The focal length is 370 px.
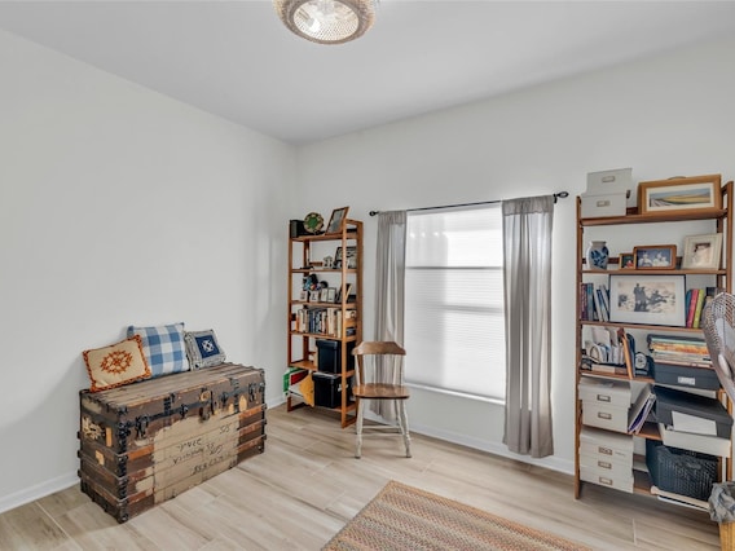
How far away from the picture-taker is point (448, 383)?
326 centimetres

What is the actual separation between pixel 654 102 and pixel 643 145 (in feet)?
0.91

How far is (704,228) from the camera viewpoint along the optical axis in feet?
7.54

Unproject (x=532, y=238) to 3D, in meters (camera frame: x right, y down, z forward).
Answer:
(1.24, -0.28, 2.80)

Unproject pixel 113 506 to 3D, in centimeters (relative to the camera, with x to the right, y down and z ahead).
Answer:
(-150, 136, 218)

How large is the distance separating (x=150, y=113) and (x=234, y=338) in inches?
81.4

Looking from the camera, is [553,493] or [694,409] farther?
[553,493]

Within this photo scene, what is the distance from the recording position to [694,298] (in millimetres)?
2147

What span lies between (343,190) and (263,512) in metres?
2.88

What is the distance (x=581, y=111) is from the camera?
2.70 meters

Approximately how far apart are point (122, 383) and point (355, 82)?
107 inches

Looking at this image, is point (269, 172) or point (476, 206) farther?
point (269, 172)

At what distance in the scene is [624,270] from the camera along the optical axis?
7.30ft

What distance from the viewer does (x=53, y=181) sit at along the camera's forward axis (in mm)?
2428

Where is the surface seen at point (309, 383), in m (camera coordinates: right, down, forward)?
(-0.58, 1.08, 3.71)

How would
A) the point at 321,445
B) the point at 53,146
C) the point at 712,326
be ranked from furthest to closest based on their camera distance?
the point at 321,445
the point at 53,146
the point at 712,326

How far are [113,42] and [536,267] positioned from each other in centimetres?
323

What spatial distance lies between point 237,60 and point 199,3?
535mm

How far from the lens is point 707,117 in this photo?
232 cm

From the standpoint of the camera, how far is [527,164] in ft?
9.52

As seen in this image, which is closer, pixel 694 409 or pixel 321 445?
pixel 694 409

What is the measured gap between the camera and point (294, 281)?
424 centimetres

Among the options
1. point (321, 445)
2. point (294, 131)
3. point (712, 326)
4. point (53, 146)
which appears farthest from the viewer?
point (294, 131)
